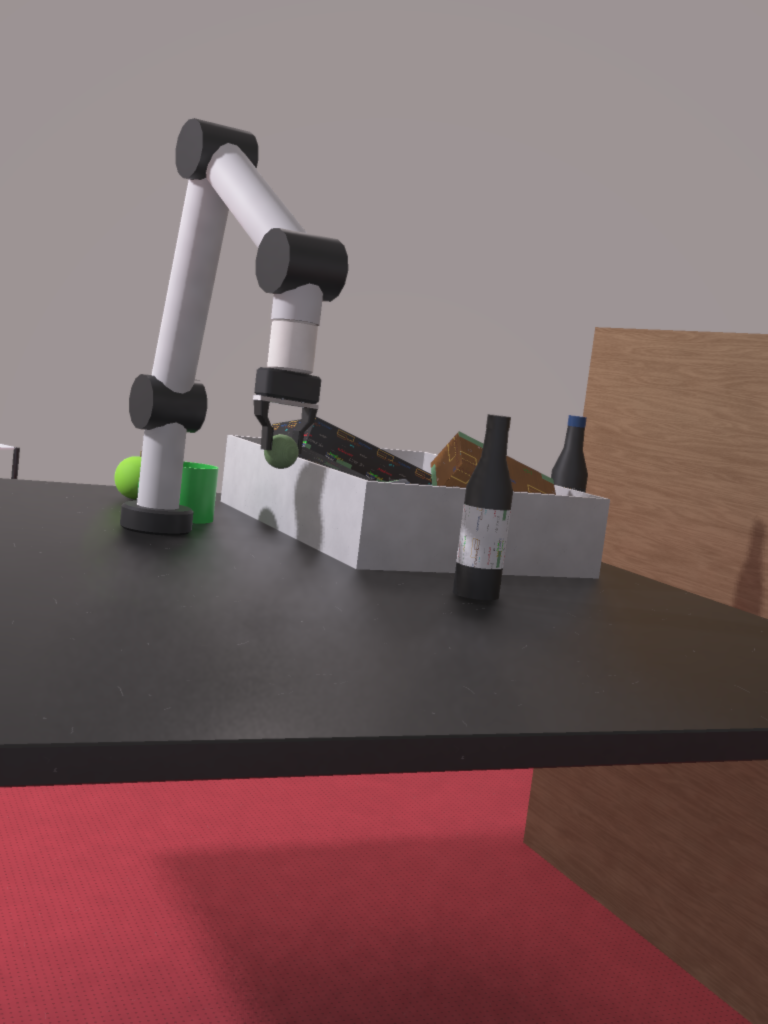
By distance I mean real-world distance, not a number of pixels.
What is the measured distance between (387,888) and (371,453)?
3.074ft

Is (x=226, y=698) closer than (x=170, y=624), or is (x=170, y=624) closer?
(x=226, y=698)

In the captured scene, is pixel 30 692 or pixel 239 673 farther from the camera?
pixel 239 673

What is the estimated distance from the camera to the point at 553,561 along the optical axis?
1776 millimetres

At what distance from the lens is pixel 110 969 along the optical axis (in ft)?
6.47

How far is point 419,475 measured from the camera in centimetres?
203.3

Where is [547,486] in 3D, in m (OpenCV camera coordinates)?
(0.250, -0.039, 1.853)

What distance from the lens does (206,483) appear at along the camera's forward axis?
187.8 cm

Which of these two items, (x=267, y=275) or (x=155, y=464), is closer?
(x=267, y=275)

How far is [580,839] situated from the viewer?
2530mm

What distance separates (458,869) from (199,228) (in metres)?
1.50

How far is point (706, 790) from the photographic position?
7.173 ft

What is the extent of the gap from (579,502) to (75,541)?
718 mm

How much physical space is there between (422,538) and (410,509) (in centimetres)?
4.6

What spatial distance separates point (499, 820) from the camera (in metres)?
2.85

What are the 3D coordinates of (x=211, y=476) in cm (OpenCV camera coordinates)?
(-26.8, -5.5, 188.4)

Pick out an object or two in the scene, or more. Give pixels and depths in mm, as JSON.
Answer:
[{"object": "ball", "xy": [282, 452], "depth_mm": 1479}]

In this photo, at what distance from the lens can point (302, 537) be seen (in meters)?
1.82
